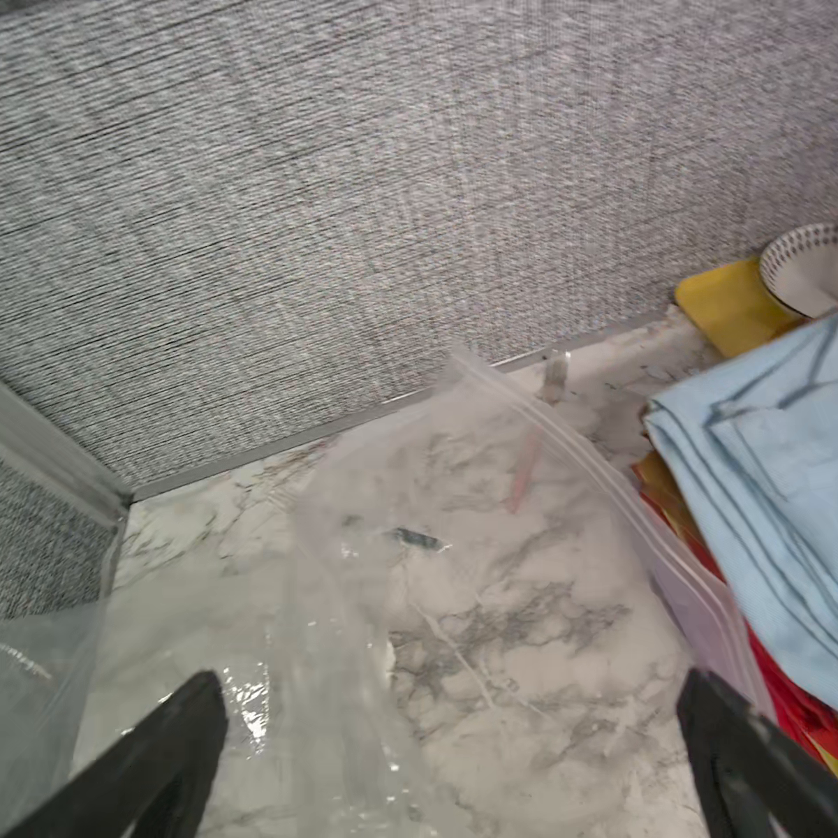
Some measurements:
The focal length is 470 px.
whats the distance to the plastic bag at pixel <484, 638> from the gripper fingers
[centimeters] Just the number. 35.9
